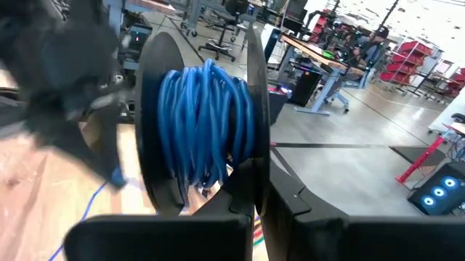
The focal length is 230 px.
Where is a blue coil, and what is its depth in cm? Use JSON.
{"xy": [200, 91], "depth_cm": 10.2}
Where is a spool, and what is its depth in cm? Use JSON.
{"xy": [160, 61], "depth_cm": 10.4}
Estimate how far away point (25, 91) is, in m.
0.177
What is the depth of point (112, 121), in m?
0.212
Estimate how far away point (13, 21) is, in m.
0.170
